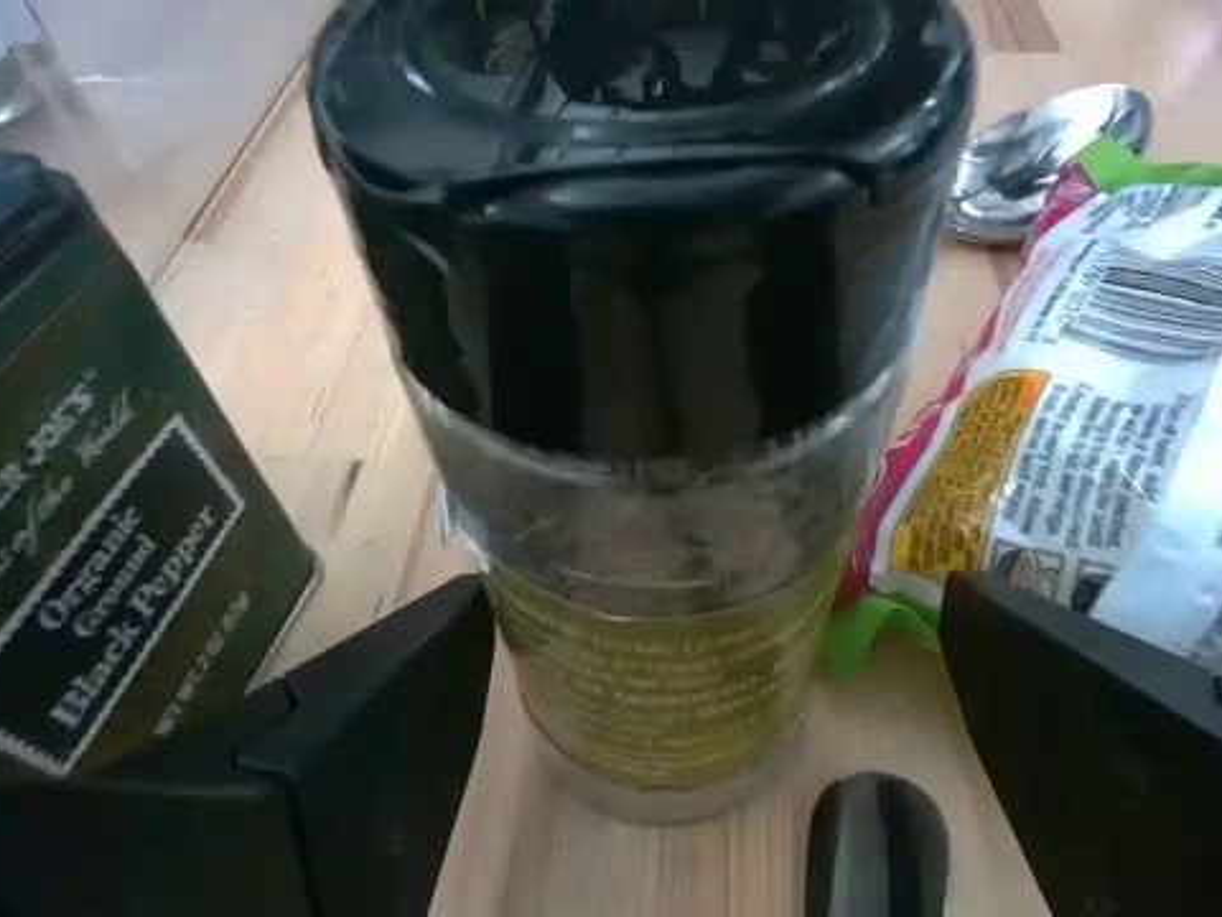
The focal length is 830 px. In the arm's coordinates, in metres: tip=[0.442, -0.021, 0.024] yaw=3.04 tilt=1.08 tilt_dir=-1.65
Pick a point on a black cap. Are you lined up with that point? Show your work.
Black cap: pixel (653, 383)
Going straight down, the gripper lands at: (732, 611)
Error right in the image: about -0.007 m
Error up in the image: about -0.019 m, ignoring height (the point only appears above the landing spot because of the viewpoint)
Image right, in the arm's axes = (cos(yaw), sin(yaw)) = (cos(3.04), sin(3.04)) = (-0.995, 0.101)
Image up, in the arm's axes = (-sin(yaw), cos(yaw)) = (-0.101, -0.995)
Move = error right * image right + error up * image up = -0.007 * (-0.995, 0.101) + (-0.019) * (-0.101, -0.995) = (0.009, 0.018) m
New position = tip + move = (0.442, -0.021) + (0.009, 0.018) = (0.451, -0.003) m
Length of the move = sqrt(0.009^2 + 0.018^2) = 0.02012 m
Lined up (within 0.02 m)? 0.02012 >= 0.02, so no
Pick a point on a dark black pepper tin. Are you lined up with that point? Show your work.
Dark black pepper tin: pixel (44, 485)
Going straight down, the gripper lands at: (732, 611)
Error right in the image: about -0.076 m
Error up in the image: about 0.000 m
Image right, in the arm's axes = (cos(yaw), sin(yaw)) = (cos(3.04), sin(3.04)) = (-0.995, 0.101)
Image up, in the arm's axes = (-sin(yaw), cos(yaw)) = (-0.101, -0.995)
Move = error right * image right + error up * image up = -0.076 * (-0.995, 0.101) + 0.000 * (-0.101, -0.995) = (0.076, -0.008) m
New position = tip + move = (0.442, -0.021) + (0.076, -0.008) = (0.518, -0.029) m
Length of the move = sqrt(0.076^2 + (-0.008)^2) = 0.076 m
Lined up (within 0.02 m)? 0.076 >= 0.02, so no
